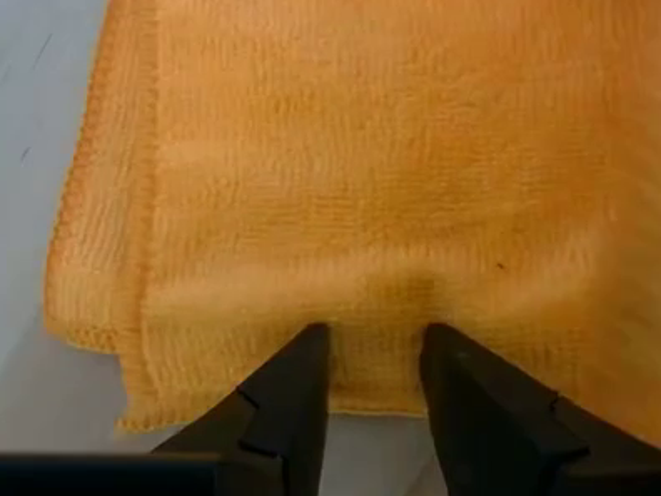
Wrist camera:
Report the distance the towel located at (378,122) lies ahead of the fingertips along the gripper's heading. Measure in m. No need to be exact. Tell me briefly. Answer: 0.01 metres in the pointing direction.
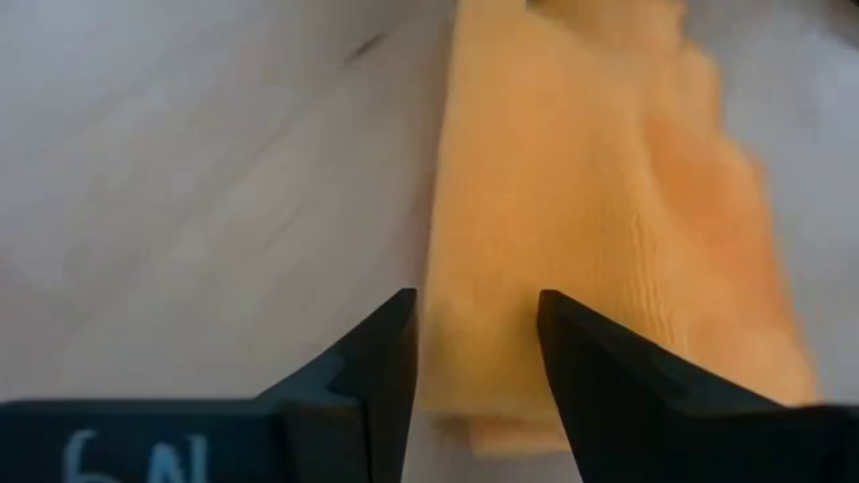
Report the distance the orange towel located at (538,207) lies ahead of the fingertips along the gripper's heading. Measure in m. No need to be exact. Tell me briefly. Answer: 0.03 metres in the pointing direction.
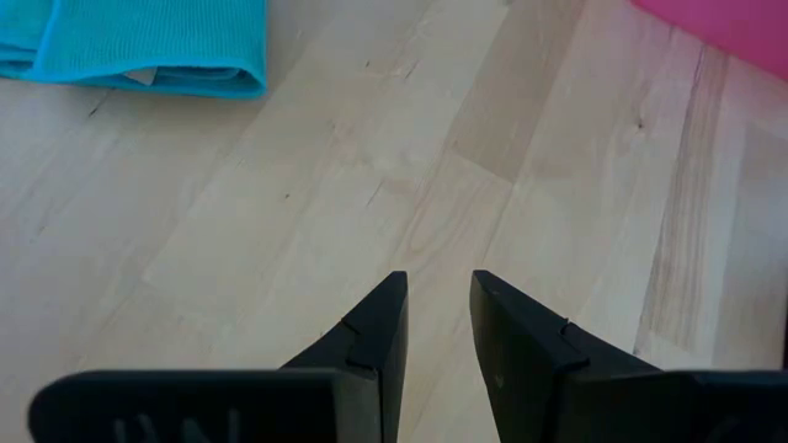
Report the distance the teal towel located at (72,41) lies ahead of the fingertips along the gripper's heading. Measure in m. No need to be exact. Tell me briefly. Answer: 0.11 metres in the pointing direction.
